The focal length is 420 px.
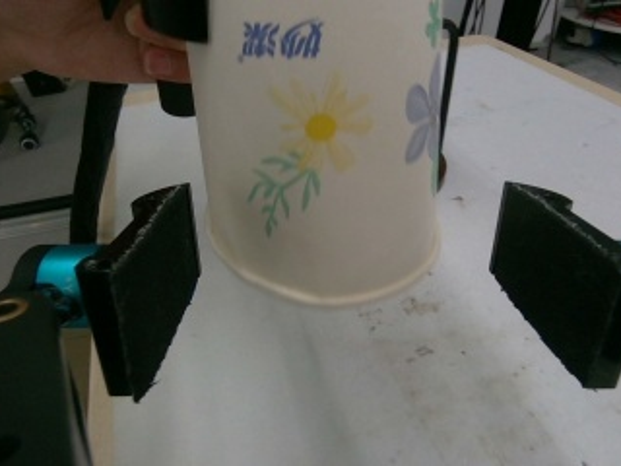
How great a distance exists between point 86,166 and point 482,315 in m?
0.242

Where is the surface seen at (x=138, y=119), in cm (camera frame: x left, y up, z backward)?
(19.2, 12.7, -47.0)

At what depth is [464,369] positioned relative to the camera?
22.1 cm

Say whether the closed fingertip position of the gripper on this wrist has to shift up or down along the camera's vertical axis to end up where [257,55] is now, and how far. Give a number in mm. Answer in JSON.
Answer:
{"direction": "up", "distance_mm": 43}

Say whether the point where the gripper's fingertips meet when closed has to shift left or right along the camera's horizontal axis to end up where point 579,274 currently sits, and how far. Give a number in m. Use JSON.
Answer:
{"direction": "right", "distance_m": 0.043}

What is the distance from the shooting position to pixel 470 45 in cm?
61.2

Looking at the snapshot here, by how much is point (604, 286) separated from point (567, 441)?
0.159 m

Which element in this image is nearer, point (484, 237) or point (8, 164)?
point (484, 237)

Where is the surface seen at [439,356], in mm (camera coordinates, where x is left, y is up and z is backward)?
(-70, -67, -227)

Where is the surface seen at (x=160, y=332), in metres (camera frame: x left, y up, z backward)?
(0.031, -0.021, -0.088)

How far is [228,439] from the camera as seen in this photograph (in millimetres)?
200

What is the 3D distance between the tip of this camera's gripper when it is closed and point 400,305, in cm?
15.5

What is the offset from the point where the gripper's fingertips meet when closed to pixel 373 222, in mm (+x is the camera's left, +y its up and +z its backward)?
(-6, 9, 12)

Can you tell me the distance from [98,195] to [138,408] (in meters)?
0.123

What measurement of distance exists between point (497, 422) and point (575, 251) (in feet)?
0.495

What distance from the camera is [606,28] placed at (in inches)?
97.66

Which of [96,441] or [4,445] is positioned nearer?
[4,445]

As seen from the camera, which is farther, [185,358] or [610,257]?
[185,358]

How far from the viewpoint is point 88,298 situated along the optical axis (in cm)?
7.1

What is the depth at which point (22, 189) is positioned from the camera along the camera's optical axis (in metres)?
1.591

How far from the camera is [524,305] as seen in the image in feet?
0.328

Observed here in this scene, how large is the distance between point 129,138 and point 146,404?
308 mm

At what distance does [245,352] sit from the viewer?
0.772ft

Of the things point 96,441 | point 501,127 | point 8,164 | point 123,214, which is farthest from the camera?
point 8,164

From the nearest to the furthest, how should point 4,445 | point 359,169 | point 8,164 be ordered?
point 4,445 < point 359,169 < point 8,164

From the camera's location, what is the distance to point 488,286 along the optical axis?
0.864 feet

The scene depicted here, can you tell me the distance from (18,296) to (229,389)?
0.165 m
